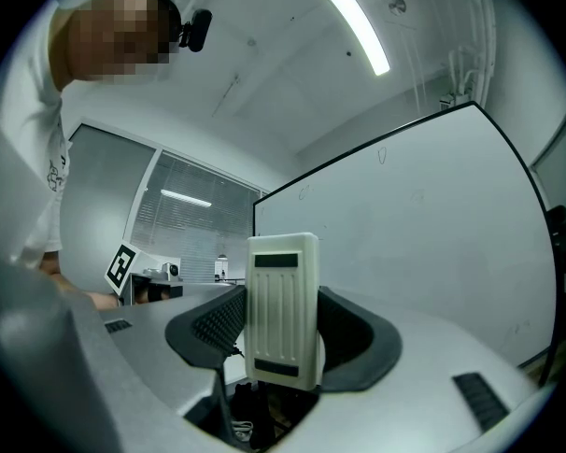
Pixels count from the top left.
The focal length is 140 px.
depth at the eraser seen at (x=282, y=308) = 8.8cm
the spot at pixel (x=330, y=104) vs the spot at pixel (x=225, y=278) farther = the spot at pixel (x=330, y=104)
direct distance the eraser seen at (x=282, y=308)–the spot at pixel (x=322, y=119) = 287.1cm
